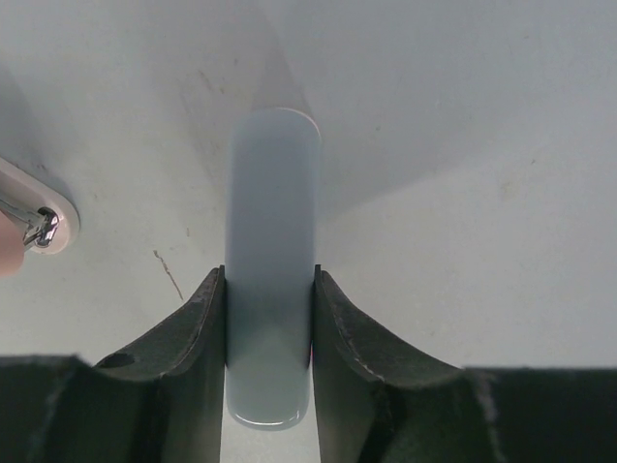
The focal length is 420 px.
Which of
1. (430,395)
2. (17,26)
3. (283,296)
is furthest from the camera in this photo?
(17,26)

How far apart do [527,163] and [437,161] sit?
1.26 inches

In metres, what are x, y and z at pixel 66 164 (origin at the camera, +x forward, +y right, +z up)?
(0.165, -0.100, 0.028)

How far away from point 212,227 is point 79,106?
70 millimetres

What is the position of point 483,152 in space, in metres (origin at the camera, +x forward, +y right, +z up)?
(0.157, 0.063, 0.029)

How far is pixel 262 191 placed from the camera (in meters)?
0.123

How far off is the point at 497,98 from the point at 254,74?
0.086m

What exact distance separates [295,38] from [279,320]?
97 mm

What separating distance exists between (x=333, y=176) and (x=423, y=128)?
1.45 inches

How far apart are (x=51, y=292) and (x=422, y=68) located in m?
0.185

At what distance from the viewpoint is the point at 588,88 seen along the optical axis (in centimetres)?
14.8

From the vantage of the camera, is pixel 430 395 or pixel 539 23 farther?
pixel 539 23

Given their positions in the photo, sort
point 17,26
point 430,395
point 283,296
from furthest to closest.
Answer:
point 17,26 > point 283,296 > point 430,395

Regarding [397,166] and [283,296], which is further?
[397,166]

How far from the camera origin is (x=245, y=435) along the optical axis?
210 millimetres

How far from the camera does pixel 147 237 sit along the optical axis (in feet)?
0.574

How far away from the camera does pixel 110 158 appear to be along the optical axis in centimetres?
16.3

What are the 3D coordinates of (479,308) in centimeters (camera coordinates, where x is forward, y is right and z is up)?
(17.9, 7.1, -3.2)

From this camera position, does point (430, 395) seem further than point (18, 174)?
No

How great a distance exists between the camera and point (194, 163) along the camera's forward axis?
0.163m

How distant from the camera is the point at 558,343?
18.3 centimetres

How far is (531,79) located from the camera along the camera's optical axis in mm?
148

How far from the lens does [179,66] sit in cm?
15.0
